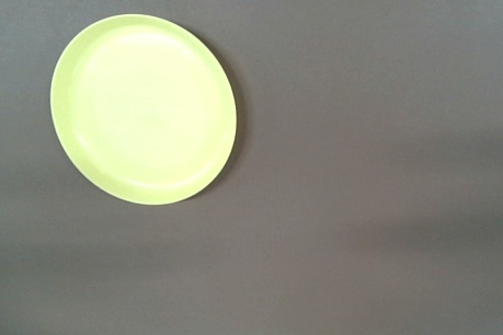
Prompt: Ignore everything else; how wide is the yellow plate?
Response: 187 mm.

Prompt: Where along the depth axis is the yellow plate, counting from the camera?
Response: 428 mm.

